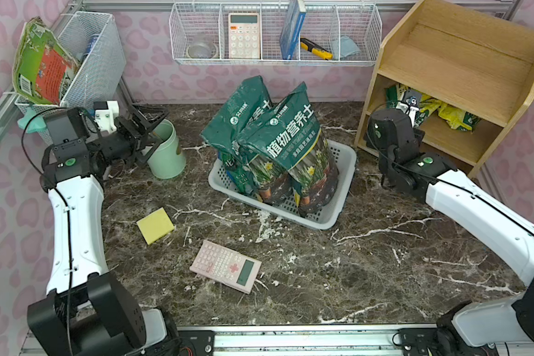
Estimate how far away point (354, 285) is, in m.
0.837
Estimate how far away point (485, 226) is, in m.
0.490
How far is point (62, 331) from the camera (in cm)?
38.8
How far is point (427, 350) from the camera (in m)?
0.740
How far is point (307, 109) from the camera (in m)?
0.885
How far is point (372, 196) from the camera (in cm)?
98.7
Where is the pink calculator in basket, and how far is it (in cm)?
(244, 40), 96.5 cm
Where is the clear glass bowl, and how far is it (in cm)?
(196, 50), 98.4 cm
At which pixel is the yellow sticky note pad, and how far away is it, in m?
(153, 227), 0.936 m
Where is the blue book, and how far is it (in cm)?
(293, 20), 89.0 cm
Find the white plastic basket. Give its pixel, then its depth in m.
(344, 155), 0.983 m
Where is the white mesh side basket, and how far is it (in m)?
(100, 48), 0.890 m
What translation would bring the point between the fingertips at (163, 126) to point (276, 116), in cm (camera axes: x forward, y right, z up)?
7.4, 25.1, 2.5
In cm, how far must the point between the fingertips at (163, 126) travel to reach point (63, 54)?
30.9
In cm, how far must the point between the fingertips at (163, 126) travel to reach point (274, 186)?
31.2
